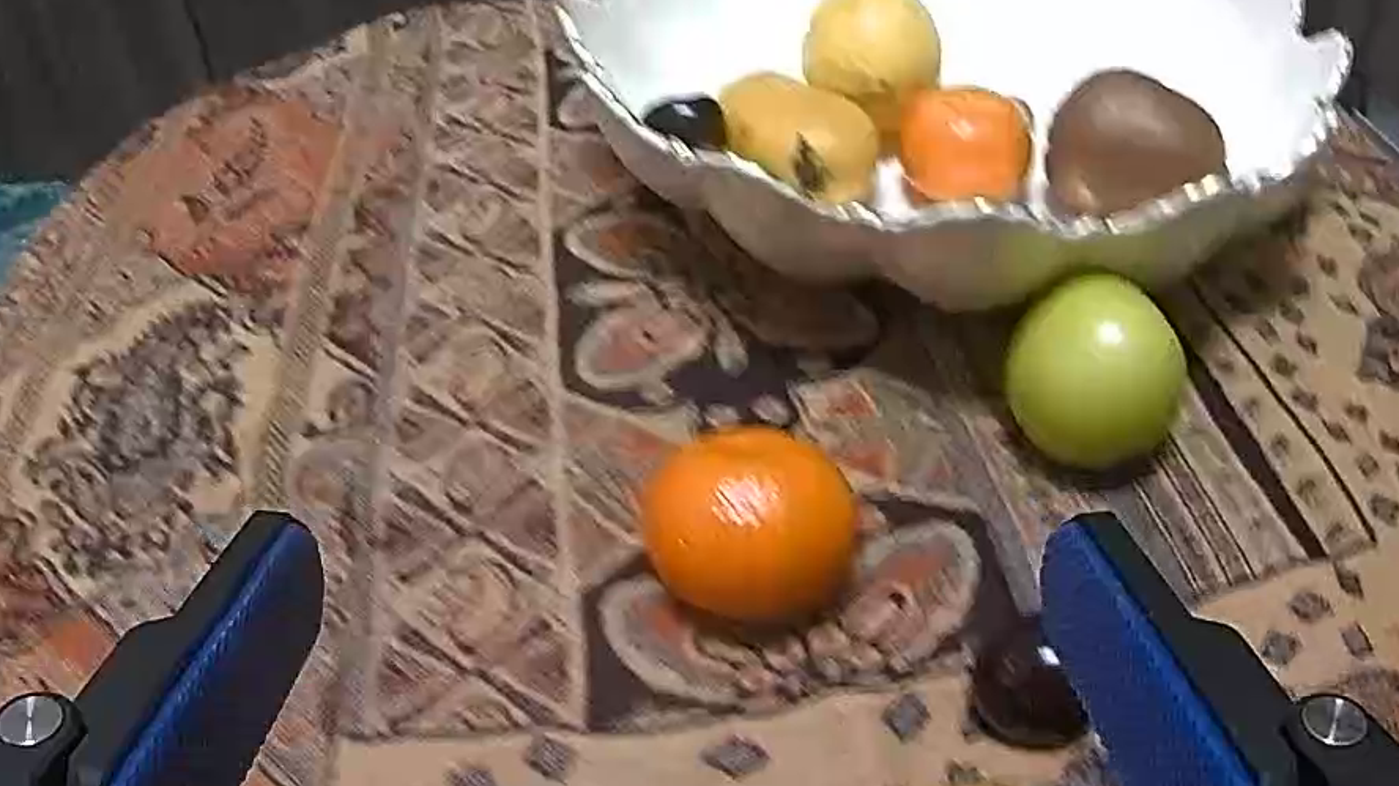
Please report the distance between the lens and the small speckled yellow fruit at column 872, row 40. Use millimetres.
329mm

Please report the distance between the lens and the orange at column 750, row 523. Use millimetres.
195mm

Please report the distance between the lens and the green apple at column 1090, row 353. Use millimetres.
219mm

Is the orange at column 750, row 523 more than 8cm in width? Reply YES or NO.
NO

